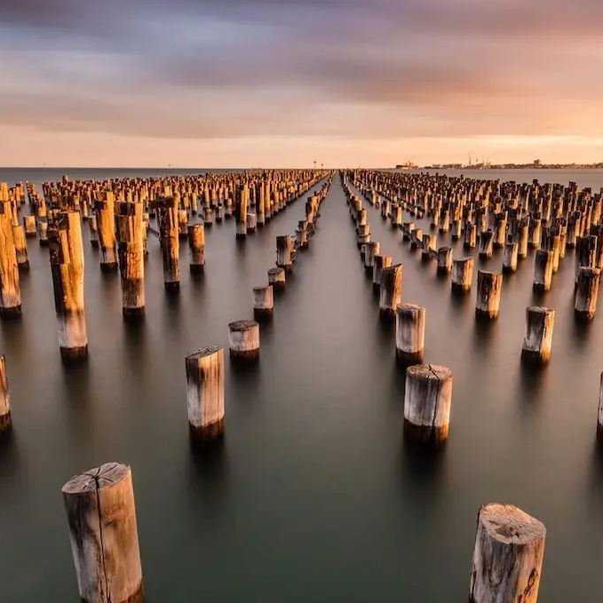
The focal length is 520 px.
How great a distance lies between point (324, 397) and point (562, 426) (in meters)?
2.89

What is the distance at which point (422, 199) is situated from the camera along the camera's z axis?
32.9 m

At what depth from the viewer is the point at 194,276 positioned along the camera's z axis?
14.1m

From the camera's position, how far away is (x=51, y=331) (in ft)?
31.6

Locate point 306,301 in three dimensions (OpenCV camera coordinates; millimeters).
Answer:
(120, 0, 11500)

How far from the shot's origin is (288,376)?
297 inches

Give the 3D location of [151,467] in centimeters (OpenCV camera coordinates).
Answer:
(-149, 165, 520)

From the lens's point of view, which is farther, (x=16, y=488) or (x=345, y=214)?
(x=345, y=214)

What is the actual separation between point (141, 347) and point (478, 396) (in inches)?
211

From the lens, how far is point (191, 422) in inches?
213

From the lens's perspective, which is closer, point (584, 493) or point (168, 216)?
point (584, 493)

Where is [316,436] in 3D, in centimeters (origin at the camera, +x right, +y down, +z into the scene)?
(17, 152, 589)

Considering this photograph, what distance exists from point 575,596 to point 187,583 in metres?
2.78

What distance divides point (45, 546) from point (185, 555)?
3.73 ft

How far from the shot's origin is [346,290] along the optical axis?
1254 centimetres

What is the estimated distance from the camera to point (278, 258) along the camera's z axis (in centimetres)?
1417

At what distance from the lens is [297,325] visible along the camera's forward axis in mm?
9790

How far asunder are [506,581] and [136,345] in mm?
7199

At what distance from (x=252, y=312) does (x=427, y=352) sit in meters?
3.96

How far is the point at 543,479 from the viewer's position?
5.05m

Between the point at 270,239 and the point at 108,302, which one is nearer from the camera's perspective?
the point at 108,302

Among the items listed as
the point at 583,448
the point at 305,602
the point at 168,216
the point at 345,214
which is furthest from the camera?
the point at 345,214

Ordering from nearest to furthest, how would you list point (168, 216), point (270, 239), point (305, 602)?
point (305, 602) → point (168, 216) → point (270, 239)
